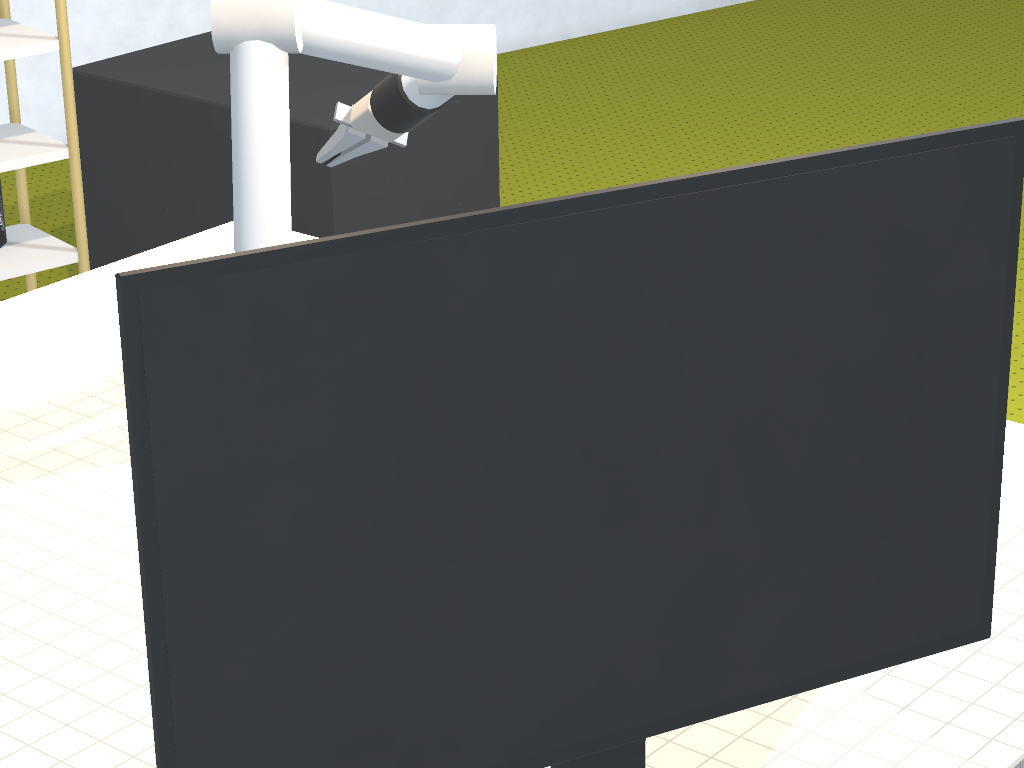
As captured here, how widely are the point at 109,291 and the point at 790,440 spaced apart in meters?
1.297

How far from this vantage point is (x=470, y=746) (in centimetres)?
138.0

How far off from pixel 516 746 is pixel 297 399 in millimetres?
285

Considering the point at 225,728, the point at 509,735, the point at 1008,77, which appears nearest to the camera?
the point at 225,728

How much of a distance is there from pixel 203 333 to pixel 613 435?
271mm

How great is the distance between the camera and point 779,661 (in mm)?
1474

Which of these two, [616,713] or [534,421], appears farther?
[616,713]

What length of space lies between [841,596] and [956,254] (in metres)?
0.231

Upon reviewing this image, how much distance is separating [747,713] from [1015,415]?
2.163 meters

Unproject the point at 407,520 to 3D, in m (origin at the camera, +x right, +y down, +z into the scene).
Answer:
(-0.059, 0.077, 1.306)

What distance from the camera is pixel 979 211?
142.7 cm

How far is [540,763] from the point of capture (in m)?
1.411

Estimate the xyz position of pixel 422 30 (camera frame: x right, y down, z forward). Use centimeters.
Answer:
(-8.8, -34.9, 228.0)

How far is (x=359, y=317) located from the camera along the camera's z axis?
4.093ft

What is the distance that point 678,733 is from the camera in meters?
1.661

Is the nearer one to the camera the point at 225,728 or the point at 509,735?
the point at 225,728

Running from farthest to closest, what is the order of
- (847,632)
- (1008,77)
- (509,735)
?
1. (1008,77)
2. (847,632)
3. (509,735)

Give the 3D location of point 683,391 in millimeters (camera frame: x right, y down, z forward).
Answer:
(101, 4, 1367)

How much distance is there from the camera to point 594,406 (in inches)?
52.76

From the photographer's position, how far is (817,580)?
1.466m

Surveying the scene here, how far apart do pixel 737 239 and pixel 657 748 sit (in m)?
0.454

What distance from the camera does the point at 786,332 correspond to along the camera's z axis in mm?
1388
